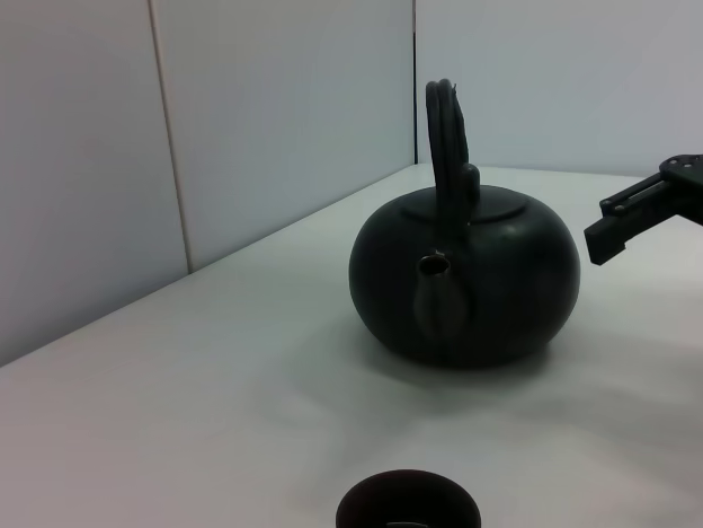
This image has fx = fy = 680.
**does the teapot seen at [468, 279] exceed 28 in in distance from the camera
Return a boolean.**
false

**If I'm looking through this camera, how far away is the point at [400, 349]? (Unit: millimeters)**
about 390 mm

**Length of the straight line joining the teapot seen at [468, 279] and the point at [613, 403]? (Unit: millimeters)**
about 97 mm

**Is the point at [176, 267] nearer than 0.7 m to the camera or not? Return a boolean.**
true

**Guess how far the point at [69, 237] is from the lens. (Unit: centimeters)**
about 46.0 cm

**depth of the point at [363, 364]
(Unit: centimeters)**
about 40.0 cm

